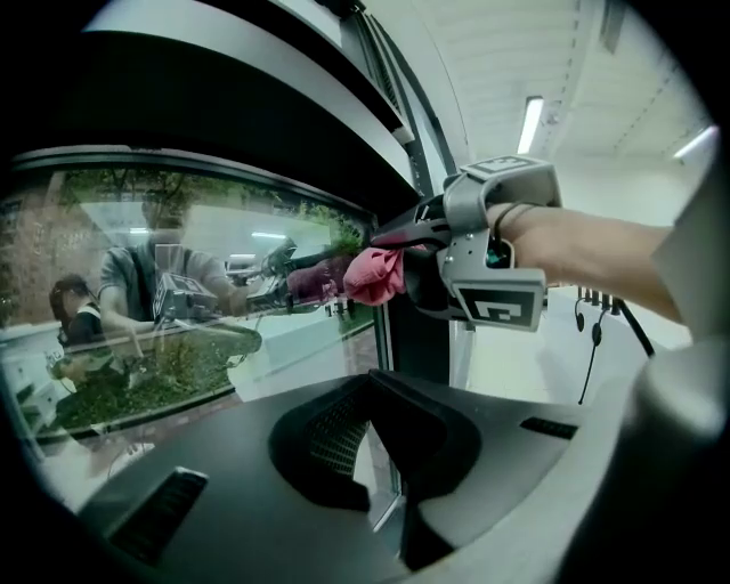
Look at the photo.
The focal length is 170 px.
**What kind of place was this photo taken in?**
Indoors, beside a large window

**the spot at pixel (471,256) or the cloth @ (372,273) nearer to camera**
Going with the spot at pixel (471,256).

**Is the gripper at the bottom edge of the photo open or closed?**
Partly open, with a gap

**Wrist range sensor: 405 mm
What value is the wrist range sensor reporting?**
405 mm

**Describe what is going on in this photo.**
A bare arm reaches in from the right with a grey and black device on the hand, holding a pink cloth against a window. The glass shows greenery outside along with reflections of people and ceiling lights. Dark gripper parts fill the bottom of the view.

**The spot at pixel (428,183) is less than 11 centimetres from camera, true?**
no

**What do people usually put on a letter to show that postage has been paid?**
A stamp

